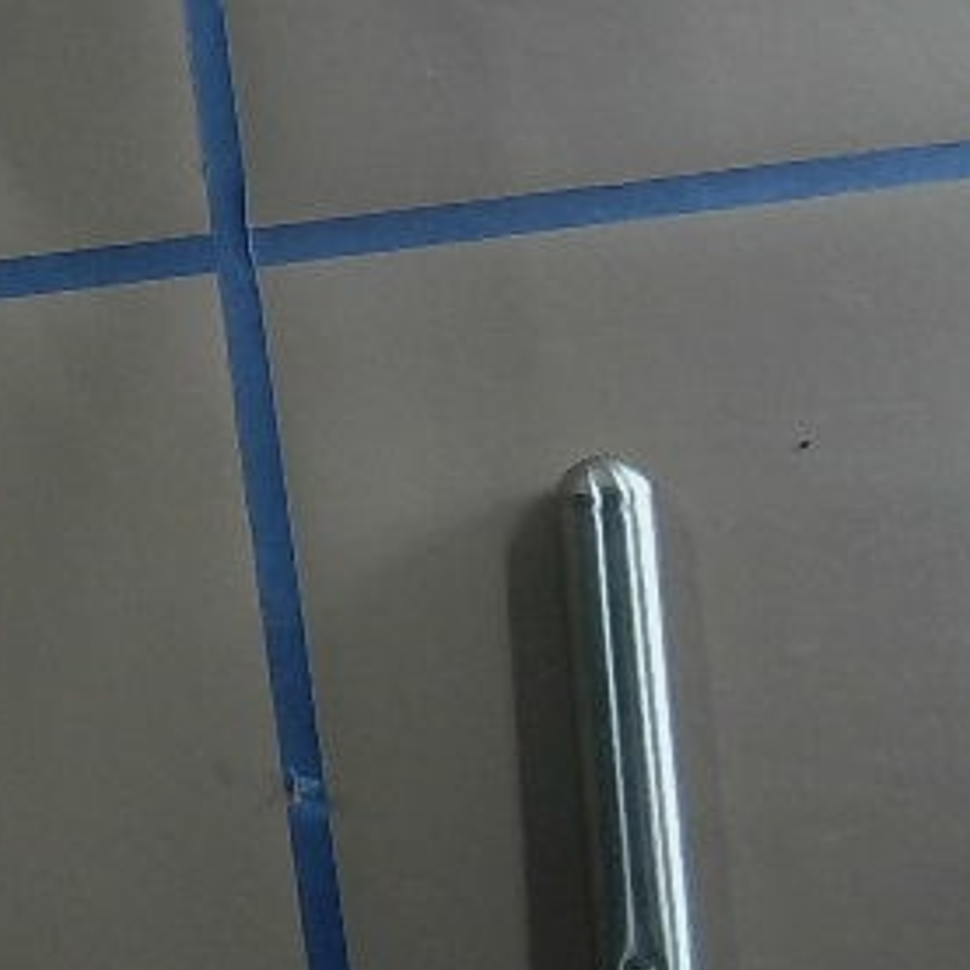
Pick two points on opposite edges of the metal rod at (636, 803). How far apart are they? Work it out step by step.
Real size ≈ 2.1 cm
Edge pixels: (590, 808), (681, 800)
Size in the image = sqrt((681 - 590)^2 + (808 - 800)^2) = 91 px
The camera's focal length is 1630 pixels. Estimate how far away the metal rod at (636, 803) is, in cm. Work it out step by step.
Distance = focal length * real size / size in the image = 1630 * 2.1 / 91 = 37.6 cm
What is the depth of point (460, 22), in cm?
41.3
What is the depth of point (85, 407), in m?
0.399
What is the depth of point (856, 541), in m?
0.409
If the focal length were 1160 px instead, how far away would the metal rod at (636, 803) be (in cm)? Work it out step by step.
Distance = focal length * real size / size in the image = 1160 * 2.1 / 91 = 26.8 cm
